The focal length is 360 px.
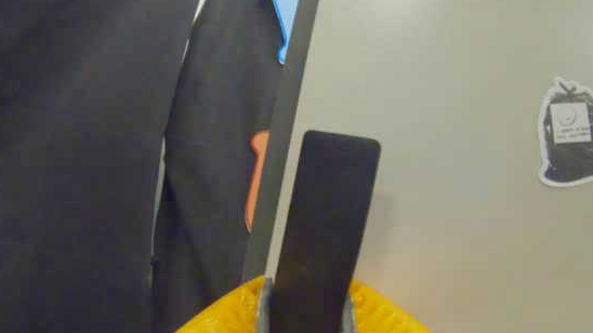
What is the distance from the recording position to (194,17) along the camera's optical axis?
813mm

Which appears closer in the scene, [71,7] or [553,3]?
[553,3]

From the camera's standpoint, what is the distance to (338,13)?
0.537 ft

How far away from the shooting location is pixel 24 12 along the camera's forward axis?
25.21 inches

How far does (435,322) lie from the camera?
0.13 meters

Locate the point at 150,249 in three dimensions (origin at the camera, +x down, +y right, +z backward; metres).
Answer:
(0.233, -0.355, -0.779)

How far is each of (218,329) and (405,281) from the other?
0.267 feet

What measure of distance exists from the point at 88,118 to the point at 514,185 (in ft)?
2.83

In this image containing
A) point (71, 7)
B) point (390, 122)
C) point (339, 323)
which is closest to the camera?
point (339, 323)

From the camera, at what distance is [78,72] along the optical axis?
72.8cm

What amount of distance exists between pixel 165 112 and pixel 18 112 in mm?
412

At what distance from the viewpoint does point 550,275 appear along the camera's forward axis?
0.11 metres

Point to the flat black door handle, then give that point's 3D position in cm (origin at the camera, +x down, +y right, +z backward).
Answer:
(319, 260), at (3.8, 0.8, -12.0)

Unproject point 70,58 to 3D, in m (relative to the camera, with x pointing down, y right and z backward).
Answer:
(-0.305, -0.585, -0.720)

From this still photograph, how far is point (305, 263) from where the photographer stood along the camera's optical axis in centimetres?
12.1

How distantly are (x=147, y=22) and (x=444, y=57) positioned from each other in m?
0.86

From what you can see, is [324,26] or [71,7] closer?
[324,26]

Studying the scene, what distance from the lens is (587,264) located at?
0.340ft
